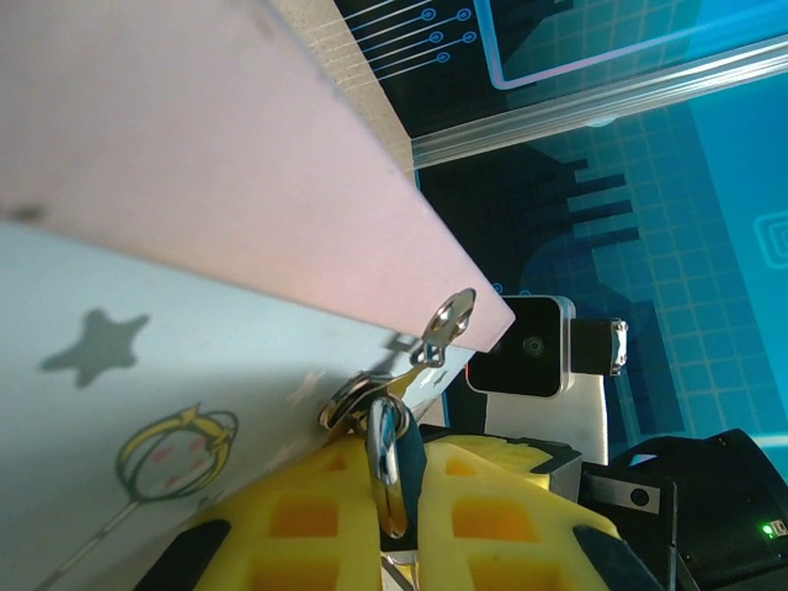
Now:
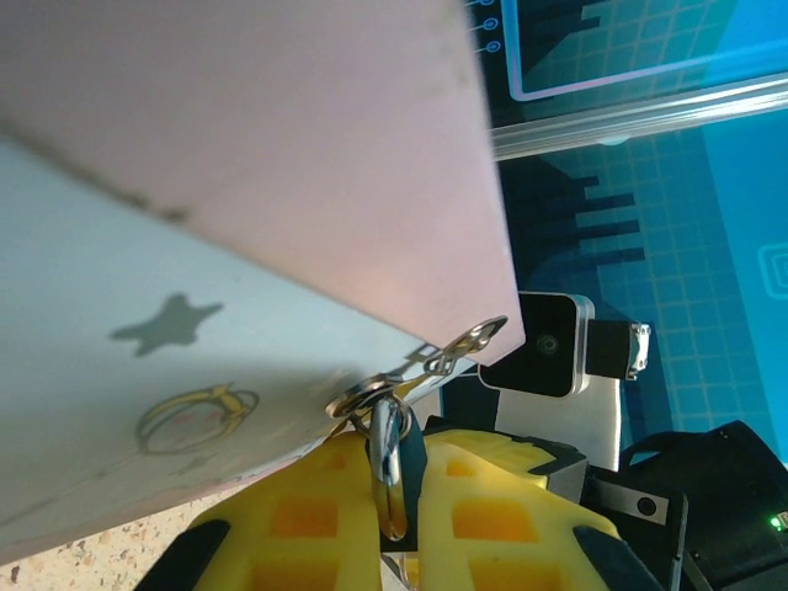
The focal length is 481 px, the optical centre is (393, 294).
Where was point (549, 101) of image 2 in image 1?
[532, 87]
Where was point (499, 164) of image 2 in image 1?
[485, 154]
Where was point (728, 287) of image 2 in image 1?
[725, 261]
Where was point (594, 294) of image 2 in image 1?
[590, 278]
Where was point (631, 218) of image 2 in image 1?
[623, 198]
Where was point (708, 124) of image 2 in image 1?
[695, 98]
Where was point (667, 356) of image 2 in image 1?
[668, 334]
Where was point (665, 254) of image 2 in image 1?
[660, 232]
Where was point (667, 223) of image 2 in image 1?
[660, 201]
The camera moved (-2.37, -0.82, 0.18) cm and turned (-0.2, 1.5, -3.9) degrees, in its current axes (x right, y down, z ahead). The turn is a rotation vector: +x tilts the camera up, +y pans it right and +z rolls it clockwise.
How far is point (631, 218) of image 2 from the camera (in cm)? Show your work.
Match in image 1: (623, 198)
Lens distortion: small
With the camera's turn undone = (623, 198) rotated by (0.2, -1.5, 3.9) degrees = (614, 213)
Disparity in x = 614 - 631 = -17 px
Pixels from centre = 614 - 393 = 221 px
Depth = (focal length * move right - pixels from centre * move ahead) / disparity = (481 * (-2.37) - 221 * 0.18) / (-17) = (-1139.97 - 39.78) / (-17) = -1179.75 / (-17) = 69.4 cm
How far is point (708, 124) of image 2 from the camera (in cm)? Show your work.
Match in image 1: (695, 98)
Lens distortion: small
With the camera's turn undone = (695, 98) rotated by (0.2, -1.5, 3.9) degrees = (691, 120)
Disparity in x = 691 - 708 = -17 px
Pixels from centre = 691 - 393 = 298 px
Depth = (focal length * move right - pixels from centre * move ahead) / disparity = (481 * (-2.37) - 298 * 0.18) / (-17) = (-1139.97 - 53.64) / (-17) = -1193.61 / (-17) = 70.2 cm
